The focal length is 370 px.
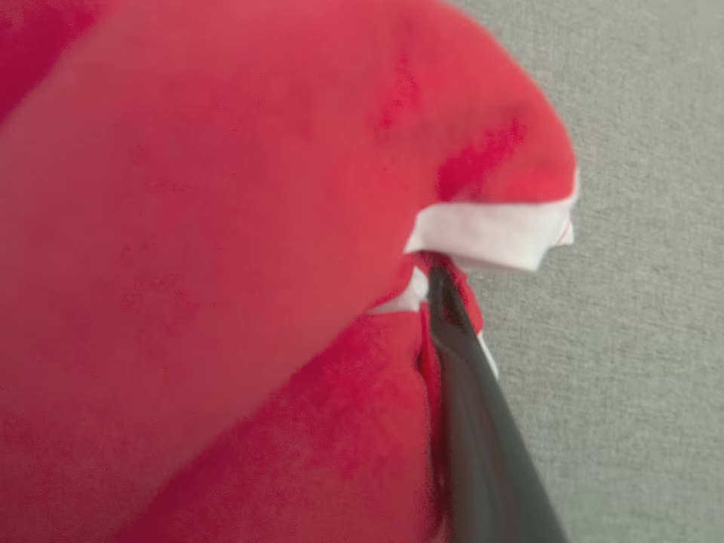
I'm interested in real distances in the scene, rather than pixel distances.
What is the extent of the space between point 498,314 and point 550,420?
0.037 metres

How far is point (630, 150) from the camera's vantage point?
4.91 inches

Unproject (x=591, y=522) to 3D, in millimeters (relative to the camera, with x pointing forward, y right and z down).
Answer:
(108, 72, 80)

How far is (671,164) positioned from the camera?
12.6 centimetres

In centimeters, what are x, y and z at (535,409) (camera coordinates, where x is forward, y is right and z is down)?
(11.0, 5.4, 4.4)

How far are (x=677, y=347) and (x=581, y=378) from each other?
0.042 m

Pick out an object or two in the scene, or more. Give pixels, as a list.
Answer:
- red cloth (191, 263)

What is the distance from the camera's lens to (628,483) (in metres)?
0.110

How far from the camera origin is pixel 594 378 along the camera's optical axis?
0.113 meters

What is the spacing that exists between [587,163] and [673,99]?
0.056 metres

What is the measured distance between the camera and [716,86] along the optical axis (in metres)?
0.134

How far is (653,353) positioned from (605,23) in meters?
0.132

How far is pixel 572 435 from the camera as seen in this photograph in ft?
0.360

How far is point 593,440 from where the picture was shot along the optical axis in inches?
4.34

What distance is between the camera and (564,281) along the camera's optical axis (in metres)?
0.116
